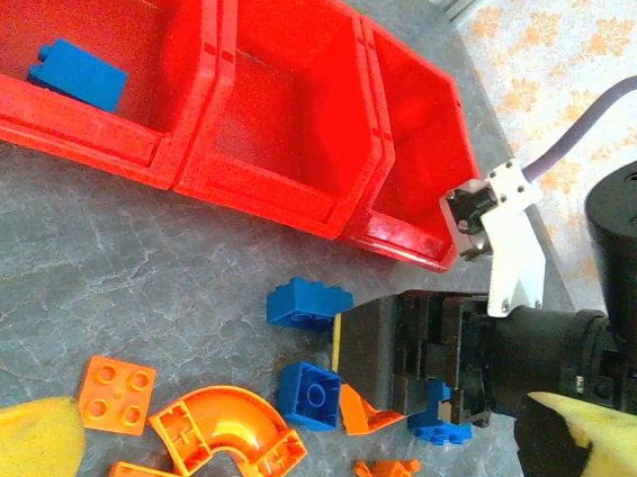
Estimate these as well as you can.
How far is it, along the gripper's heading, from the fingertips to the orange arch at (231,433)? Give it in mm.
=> 96
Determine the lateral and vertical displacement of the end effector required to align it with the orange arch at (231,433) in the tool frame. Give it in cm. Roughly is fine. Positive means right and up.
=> -3, -11
